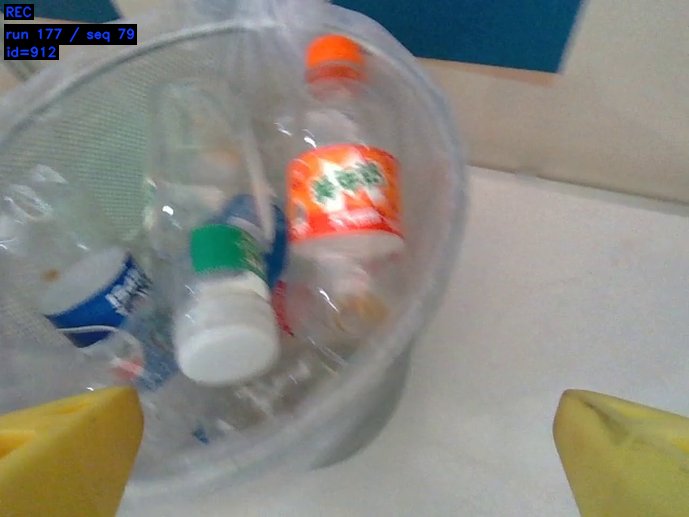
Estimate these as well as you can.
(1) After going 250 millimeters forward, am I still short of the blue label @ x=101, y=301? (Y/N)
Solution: N
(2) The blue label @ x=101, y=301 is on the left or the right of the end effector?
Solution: left
